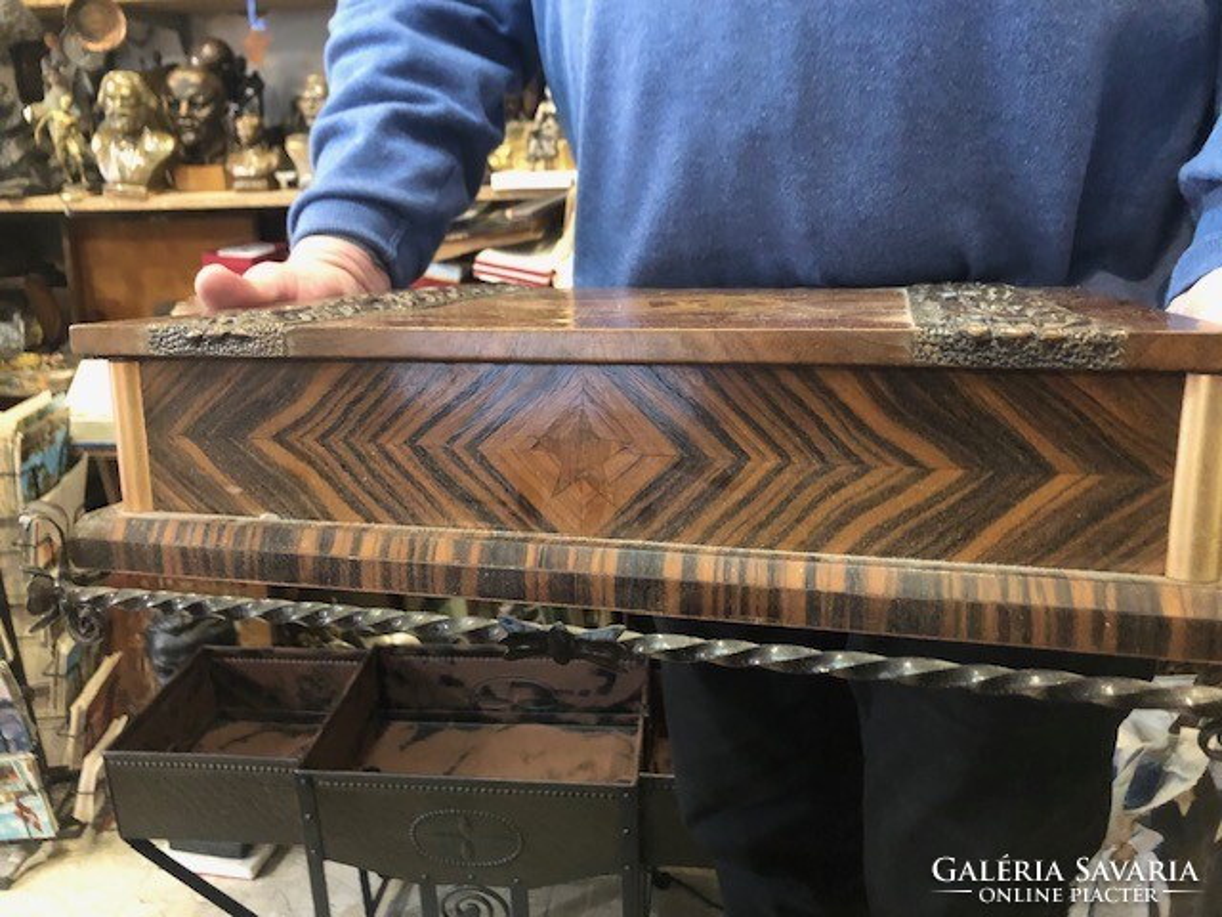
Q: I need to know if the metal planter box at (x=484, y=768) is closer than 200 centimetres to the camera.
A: Yes.
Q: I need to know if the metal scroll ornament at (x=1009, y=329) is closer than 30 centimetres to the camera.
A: No.
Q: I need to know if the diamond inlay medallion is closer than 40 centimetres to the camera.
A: No.
